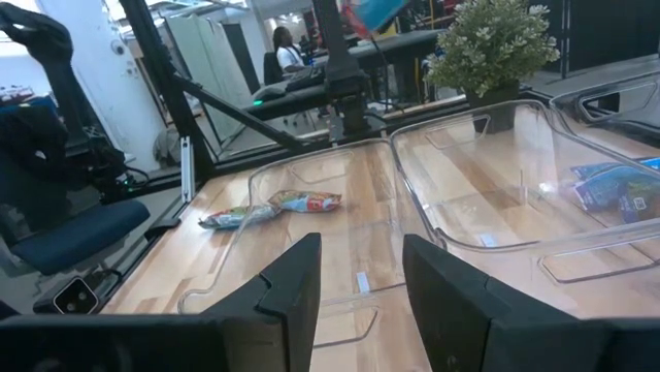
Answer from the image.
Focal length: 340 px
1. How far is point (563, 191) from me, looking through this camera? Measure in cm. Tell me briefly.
The picture puts point (563, 191) at a depth of 39.1 centimetres.
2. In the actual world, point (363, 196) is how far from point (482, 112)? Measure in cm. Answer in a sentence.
The vector from point (363, 196) to point (482, 112) has a length of 26.5 centimetres.
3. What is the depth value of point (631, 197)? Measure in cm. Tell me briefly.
The depth at point (631, 197) is 32.6 centimetres.
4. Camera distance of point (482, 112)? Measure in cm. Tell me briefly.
The depth at point (482, 112) is 56.9 centimetres.
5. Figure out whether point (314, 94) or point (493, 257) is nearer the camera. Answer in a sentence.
The nearer to the camera, of point (493, 257) and point (314, 94), is point (493, 257).
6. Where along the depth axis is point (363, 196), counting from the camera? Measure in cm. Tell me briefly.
Measured from the camera, point (363, 196) is 49.5 centimetres away.
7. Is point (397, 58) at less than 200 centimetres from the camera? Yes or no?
yes
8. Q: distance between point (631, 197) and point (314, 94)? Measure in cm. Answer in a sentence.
Taking depth into account, point (631, 197) and point (314, 94) are 92.7 centimetres apart.
